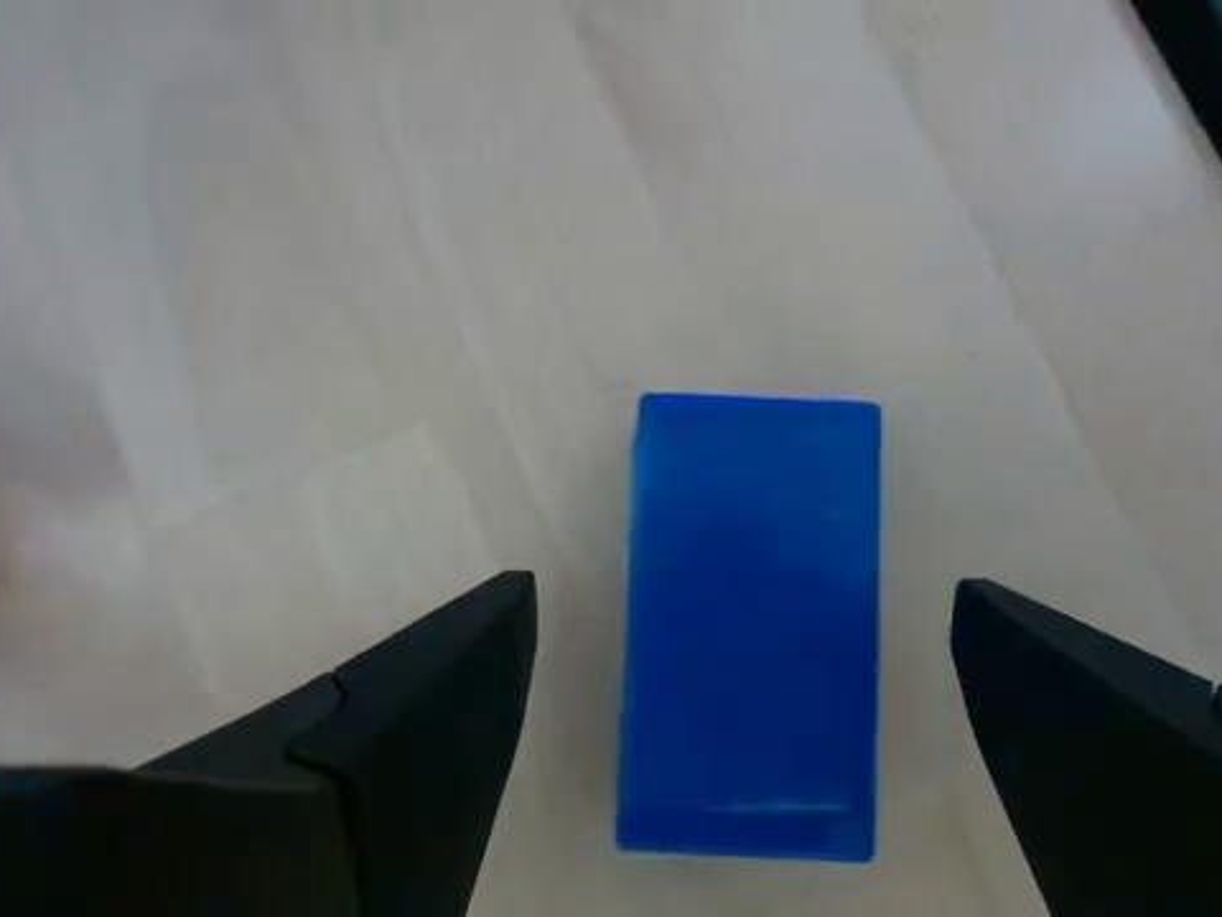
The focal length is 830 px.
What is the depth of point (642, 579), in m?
0.11
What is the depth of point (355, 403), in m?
0.13
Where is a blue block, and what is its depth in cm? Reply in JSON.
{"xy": [757, 625], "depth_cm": 11.2}
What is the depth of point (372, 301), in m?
0.14
